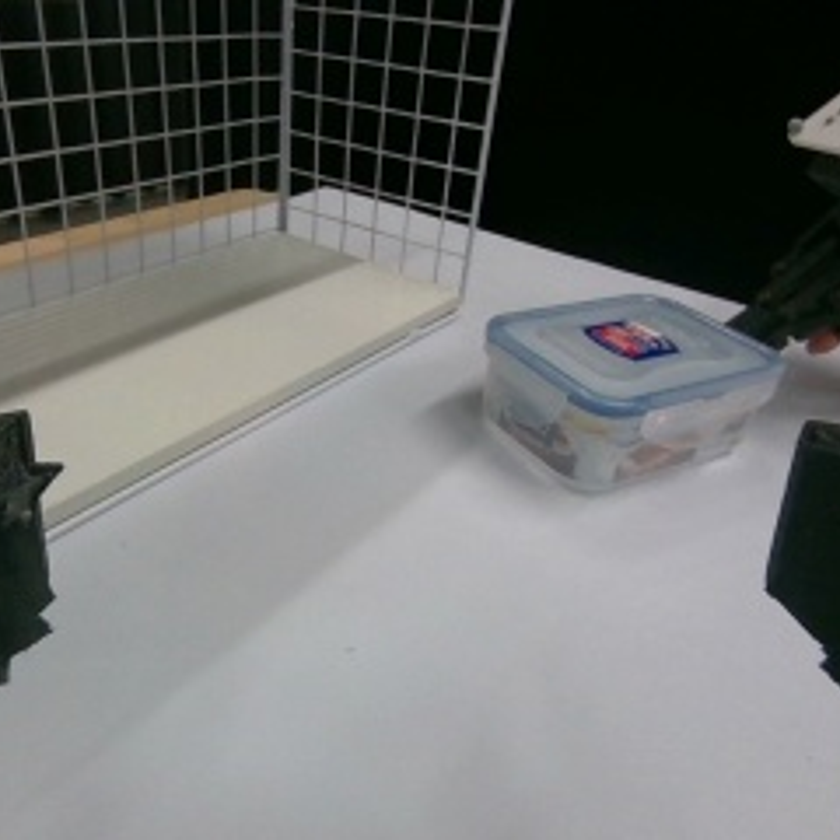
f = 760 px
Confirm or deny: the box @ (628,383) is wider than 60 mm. yes
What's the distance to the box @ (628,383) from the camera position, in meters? 0.32 m
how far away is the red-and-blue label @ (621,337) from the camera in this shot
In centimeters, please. 36 cm
